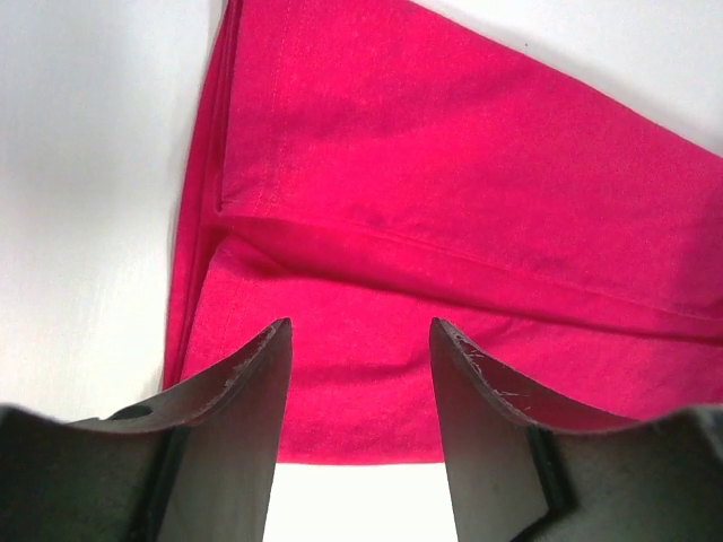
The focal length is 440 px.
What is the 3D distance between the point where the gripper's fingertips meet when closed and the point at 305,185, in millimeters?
91

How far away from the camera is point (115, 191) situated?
0.616 ft

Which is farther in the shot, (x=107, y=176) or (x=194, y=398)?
(x=107, y=176)

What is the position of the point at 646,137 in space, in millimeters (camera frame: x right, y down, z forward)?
(182, -85, 278)

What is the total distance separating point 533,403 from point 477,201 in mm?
188

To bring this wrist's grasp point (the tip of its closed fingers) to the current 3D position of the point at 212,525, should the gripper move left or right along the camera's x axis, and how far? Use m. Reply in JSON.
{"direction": "left", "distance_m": 0.024}

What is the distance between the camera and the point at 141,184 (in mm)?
191

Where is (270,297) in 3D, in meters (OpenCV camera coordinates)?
(-0.043, 0.013, 0.213)

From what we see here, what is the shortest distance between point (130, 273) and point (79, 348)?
41 mm

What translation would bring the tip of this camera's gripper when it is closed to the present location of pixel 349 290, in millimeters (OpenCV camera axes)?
(-4, -7, 85)

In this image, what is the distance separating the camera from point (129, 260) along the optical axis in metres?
0.20

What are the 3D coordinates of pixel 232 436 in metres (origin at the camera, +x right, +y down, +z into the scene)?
(-0.024, 0.031, 0.083)

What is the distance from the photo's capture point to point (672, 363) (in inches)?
13.56

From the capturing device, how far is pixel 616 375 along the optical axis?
326 mm

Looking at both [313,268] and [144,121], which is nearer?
[144,121]

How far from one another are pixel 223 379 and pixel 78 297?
0.14 meters

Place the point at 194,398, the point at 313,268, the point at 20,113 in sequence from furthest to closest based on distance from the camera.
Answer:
the point at 313,268 → the point at 20,113 → the point at 194,398

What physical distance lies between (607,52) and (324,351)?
23.6 centimetres

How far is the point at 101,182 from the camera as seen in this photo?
18.5cm

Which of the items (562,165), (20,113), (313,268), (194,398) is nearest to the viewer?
(194,398)

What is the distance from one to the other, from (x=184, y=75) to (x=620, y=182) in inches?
10.26

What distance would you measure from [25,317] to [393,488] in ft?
0.74

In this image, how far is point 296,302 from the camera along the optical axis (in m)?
0.22

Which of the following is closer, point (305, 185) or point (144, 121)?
point (144, 121)

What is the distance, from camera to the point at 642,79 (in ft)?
0.88

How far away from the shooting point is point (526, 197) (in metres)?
0.26

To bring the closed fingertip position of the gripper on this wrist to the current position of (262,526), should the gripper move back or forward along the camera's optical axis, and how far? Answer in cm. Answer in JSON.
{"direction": "back", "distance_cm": 4.1}
